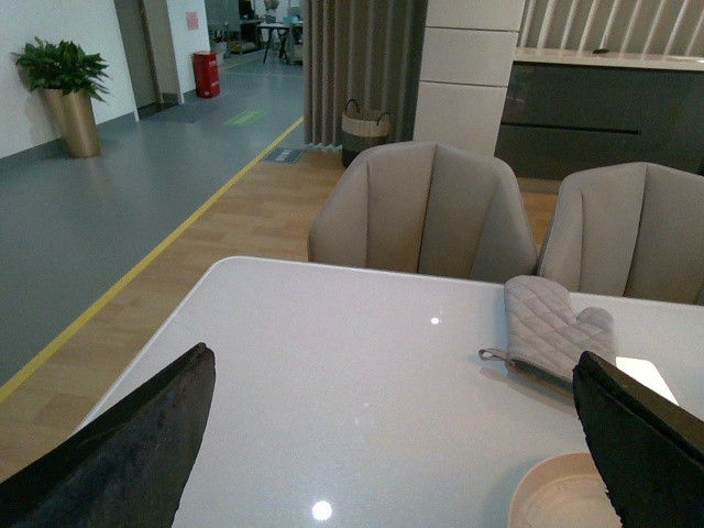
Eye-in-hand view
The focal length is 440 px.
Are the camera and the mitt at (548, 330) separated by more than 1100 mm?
No
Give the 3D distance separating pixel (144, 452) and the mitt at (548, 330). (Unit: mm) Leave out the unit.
630
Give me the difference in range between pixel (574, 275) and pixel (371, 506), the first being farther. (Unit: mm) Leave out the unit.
423
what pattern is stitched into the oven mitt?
The oven mitt has a quilted diamond pattern.
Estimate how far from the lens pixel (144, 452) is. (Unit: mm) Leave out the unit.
72
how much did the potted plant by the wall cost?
Can't tell from the photo.
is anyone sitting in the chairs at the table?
No, the chairs at the table are empty.
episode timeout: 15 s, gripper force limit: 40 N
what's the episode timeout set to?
The episode timeout is set to 15 s.
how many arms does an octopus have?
An octopus has eight arms.
